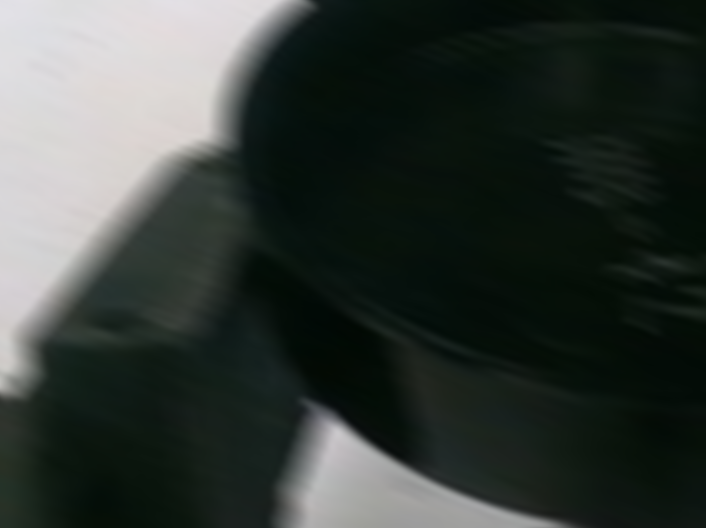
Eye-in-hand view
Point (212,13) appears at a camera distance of 23.8 centimeters.
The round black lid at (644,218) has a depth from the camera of 8.2 centimeters.
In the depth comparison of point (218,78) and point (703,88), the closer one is point (703,88).
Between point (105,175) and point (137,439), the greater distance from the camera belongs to point (105,175).
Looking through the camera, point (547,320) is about 7.8 centimeters away.
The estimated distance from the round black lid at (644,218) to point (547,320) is 1.1 centimeters.
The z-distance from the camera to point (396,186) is 8.6 centimeters.
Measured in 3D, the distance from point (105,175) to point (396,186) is 13.9 centimeters.
